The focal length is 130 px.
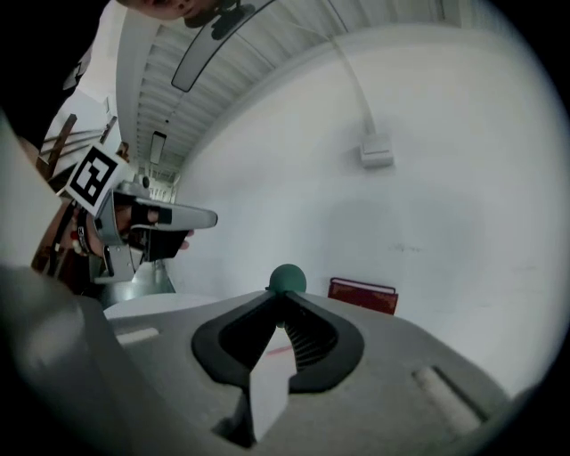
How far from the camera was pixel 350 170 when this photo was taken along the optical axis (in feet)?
1.16

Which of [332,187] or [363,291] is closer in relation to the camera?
[363,291]

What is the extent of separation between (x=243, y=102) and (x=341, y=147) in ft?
3.72

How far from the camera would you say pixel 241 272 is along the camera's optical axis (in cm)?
60.6

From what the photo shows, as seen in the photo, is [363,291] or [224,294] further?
[224,294]

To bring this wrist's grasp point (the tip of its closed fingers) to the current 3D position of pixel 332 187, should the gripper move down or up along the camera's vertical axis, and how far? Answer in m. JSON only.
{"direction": "up", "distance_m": 0.166}

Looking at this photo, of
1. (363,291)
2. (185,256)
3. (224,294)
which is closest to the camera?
(363,291)

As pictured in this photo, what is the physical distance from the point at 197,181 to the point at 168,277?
2.10 meters

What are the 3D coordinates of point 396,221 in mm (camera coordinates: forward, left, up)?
(269, -278, 8)

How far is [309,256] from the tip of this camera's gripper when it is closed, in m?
0.32

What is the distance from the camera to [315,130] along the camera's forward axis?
44.2cm

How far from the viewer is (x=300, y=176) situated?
1.518ft

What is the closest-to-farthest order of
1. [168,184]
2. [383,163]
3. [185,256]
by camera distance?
1. [383,163]
2. [185,256]
3. [168,184]

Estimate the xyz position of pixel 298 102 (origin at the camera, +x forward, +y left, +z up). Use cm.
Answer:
(51.6, -7.9, 59.1)

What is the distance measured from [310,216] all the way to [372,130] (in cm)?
33.9

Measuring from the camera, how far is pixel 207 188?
40.81 inches

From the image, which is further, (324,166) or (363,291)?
(324,166)

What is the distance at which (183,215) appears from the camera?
0.13 meters

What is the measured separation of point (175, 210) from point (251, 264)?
1.594ft

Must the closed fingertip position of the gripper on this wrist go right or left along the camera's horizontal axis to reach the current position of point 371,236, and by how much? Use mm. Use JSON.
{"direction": "right", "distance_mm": 233}

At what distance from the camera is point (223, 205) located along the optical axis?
78.9 cm

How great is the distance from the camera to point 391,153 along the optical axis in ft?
0.83

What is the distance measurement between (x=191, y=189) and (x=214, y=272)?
3.857 ft

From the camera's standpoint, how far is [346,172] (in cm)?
36.2

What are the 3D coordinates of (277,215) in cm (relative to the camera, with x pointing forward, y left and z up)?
(50.8, 1.9, 3.3)

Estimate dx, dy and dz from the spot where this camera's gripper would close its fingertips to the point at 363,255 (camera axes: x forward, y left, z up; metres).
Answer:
(0.203, -0.215, -0.025)

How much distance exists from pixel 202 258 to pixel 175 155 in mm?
2576
